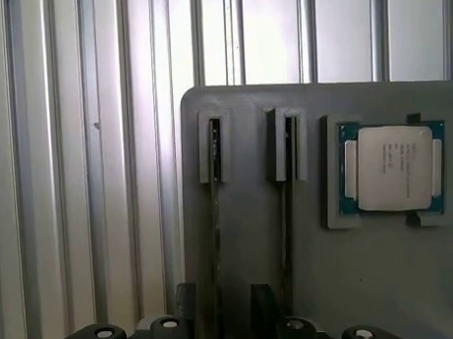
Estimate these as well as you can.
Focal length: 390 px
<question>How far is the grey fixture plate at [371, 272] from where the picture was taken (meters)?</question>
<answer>0.205</answer>
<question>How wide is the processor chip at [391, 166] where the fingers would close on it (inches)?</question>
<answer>1.5</answer>
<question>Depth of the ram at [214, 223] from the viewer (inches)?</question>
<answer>7.9</answer>
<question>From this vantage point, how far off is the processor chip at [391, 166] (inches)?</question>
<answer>7.5</answer>
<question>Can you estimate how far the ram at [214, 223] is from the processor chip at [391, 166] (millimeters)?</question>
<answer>92</answer>
